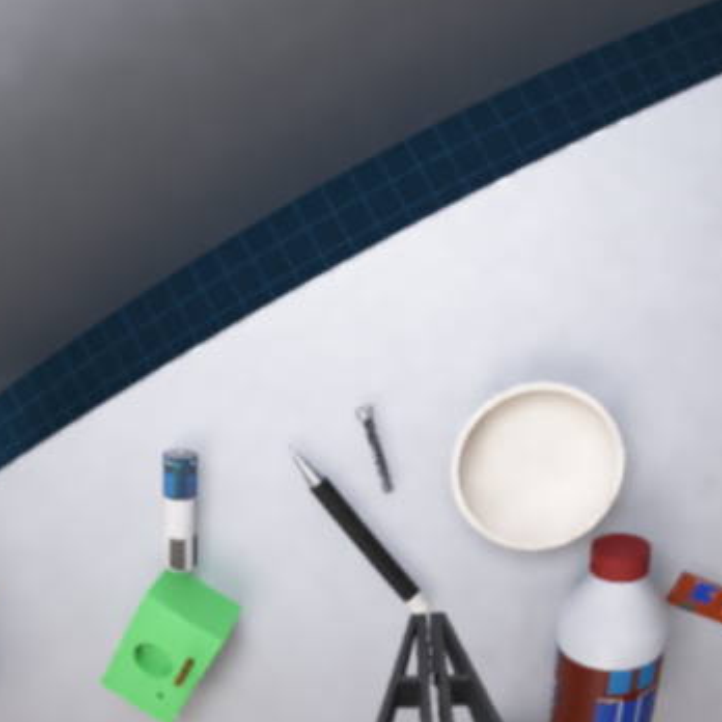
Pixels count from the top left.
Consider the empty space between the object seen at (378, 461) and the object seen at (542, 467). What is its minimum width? 3.3 centimetres
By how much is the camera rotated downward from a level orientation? 79°
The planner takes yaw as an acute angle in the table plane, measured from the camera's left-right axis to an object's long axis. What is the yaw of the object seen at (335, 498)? 53°
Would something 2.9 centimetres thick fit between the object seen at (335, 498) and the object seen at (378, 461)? no
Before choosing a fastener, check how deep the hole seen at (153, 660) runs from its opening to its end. 1.0 centimetres
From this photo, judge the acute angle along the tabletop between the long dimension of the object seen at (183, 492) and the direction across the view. 84°
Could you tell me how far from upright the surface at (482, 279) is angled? 90°
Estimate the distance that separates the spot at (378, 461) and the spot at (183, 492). 10.1 centimetres
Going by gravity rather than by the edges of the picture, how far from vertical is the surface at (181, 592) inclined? 0°
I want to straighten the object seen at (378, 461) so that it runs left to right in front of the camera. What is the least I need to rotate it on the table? 74°
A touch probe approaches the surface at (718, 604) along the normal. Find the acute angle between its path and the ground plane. 90°
